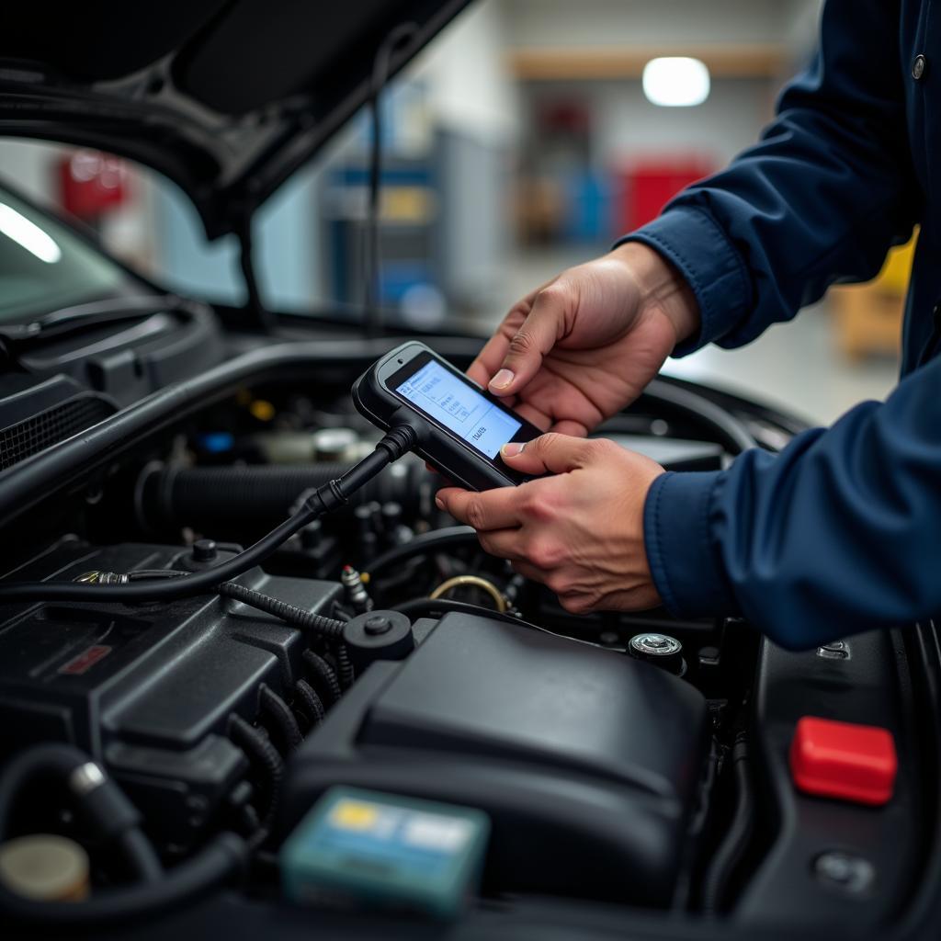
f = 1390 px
Q1. Looking at the picture, what's the actual width of the diagnostic scanner tool located at (443, 415), in centimetres? Leave out the unit.
A1. 6.7

Q2. How wide do my fingers need to spread to hold the engine hose located at (251, 493), in centimetres? Leave out the unit.
A2. 4.9

Q3. Distance from camera: which is greater, the jacket cuff located at (701, 268) or the black plastic engine cover located at (527, 753)?
A3. jacket cuff

